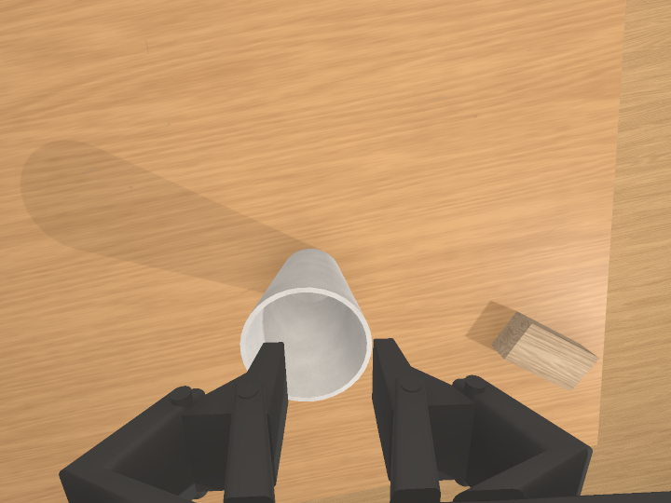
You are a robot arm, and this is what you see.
Input: Does the block at pixel column 543, row 351 lie beyond 13 centimeters of the camera?
A: Yes
B: No
Output: A: Yes
Input: Determine whether the surface at column 157, row 366 is positioned farther from the camera than the cup at pixel column 311, row 327.
A: Yes
B: No
Output: A: Yes
Input: Which sits further from the lens, the surface at column 420, row 240 or the surface at column 631, row 20?
A: the surface at column 631, row 20
B: the surface at column 420, row 240
Output: A: the surface at column 631, row 20
Input: The surface at column 85, row 165 and the surface at column 659, row 321: which one is nearer to the camera?
A: the surface at column 659, row 321
B: the surface at column 85, row 165
Output: B: the surface at column 85, row 165
Input: How far away does the surface at column 622, row 359 sit from the point where this was shot?
A: 227.8 centimeters
B: 129.3 centimeters
C: 401.1 centimeters
Output: B: 129.3 centimeters
